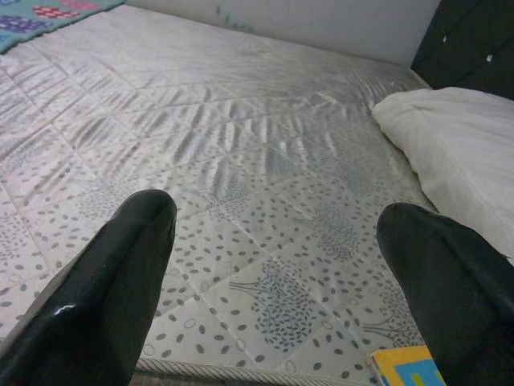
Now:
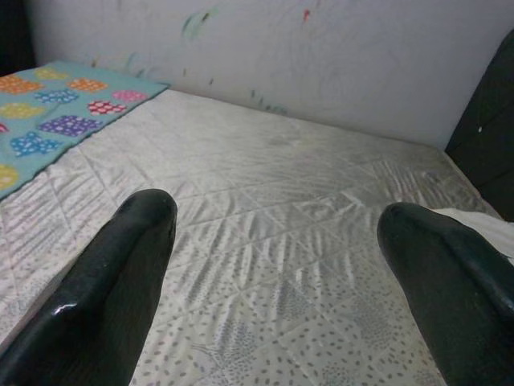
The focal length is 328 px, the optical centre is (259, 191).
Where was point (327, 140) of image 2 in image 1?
[297, 54]
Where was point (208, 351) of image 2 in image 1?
[201, 195]
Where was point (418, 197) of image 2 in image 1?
[389, 99]
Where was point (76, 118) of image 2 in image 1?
[21, 19]
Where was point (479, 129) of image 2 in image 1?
[444, 39]
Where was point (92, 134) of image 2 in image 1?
[44, 34]
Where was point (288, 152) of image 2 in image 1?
[260, 60]
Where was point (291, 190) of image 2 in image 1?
[266, 88]
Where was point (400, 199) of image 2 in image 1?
[372, 101]
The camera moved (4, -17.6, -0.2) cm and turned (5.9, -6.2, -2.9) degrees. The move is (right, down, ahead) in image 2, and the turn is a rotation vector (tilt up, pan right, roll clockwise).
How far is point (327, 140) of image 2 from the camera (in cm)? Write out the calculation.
In image 1: (297, 54)
Lens distortion: small
With the camera's turn undone = (297, 54) rotated by (-5.9, 6.2, 2.9) degrees = (337, 93)
Disparity in y = 93 - 140 = -47 px
Pixels from centre = 93 - 191 = -98 px
Depth = (focal length * move down - pixels from centre * move ahead) / disparity = (328 * (-17.6) - (-98) * (-0.2)) / (-47) = (-5772.8 - 19.6) / (-47) = -5792.4 / (-47) = 123.2 cm
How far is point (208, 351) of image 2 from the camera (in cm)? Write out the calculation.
In image 1: (201, 195)
Lens distortion: small
With the camera's turn undone = (201, 195) rotated by (-5.9, 6.2, 2.9) degrees = (236, 227)
Disparity in y = 227 - 351 = -124 px
Pixels from centre = 227 - 191 = 36 px
Depth = (focal length * move down - pixels from centre * move ahead) / disparity = (328 * (-17.6) - 36 * (-0.2)) / (-124) = (-5772.8 - (-7.2)) / (-124) = -5765.6 / (-124) = 46.5 cm
